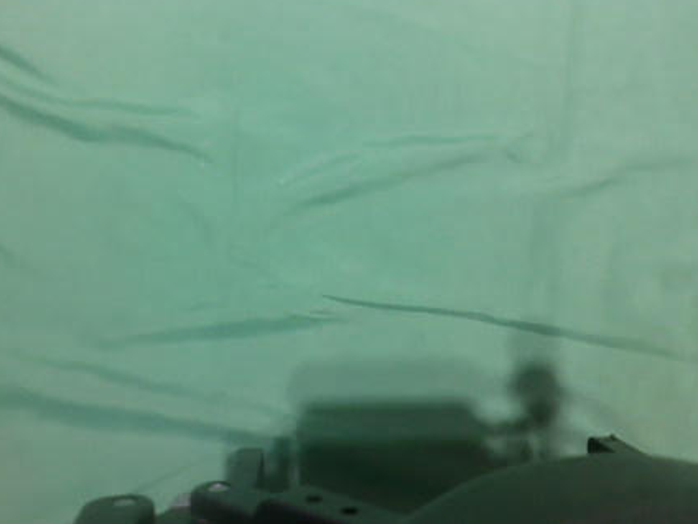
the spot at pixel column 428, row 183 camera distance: 16.8in
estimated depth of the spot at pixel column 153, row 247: 16.4in
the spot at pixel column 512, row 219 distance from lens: 16.9in
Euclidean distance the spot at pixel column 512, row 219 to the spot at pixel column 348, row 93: 4.6in
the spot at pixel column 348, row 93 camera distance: 16.7in
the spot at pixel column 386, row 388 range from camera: 16.7in
